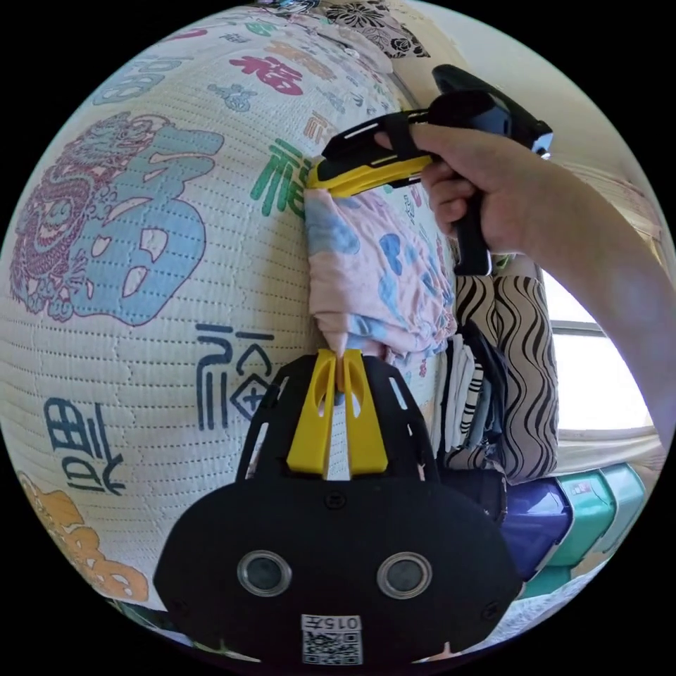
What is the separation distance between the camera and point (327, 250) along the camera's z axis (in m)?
0.180

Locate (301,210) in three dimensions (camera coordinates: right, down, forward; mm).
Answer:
(-41, -146, 182)

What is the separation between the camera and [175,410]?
0.352 ft

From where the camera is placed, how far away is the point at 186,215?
0.101 metres

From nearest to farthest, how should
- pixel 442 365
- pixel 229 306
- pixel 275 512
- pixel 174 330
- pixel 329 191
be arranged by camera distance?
pixel 275 512, pixel 174 330, pixel 229 306, pixel 329 191, pixel 442 365

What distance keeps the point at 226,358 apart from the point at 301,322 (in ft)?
0.265

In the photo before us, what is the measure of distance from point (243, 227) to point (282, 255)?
0.045m

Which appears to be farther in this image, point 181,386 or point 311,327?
point 311,327

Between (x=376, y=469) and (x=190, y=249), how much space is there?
0.573 ft

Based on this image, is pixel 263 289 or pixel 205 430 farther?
pixel 263 289

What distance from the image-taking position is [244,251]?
143 millimetres

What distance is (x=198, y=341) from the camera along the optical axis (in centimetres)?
12.1

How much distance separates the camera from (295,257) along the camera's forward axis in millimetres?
182

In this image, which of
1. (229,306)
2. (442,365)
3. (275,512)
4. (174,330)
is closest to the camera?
(275,512)

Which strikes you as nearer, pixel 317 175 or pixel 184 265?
pixel 184 265

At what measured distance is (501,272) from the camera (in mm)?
966

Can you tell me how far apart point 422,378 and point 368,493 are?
0.503m

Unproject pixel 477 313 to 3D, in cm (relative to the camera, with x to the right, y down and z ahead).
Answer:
(76.2, -17.8, 93.1)

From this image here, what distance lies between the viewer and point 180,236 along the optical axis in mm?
102

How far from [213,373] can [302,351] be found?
8.8 centimetres

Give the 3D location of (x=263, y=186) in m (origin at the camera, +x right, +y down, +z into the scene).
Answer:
(-0.074, -0.154, 0.145)

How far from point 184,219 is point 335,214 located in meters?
0.141

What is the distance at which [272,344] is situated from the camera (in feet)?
0.556
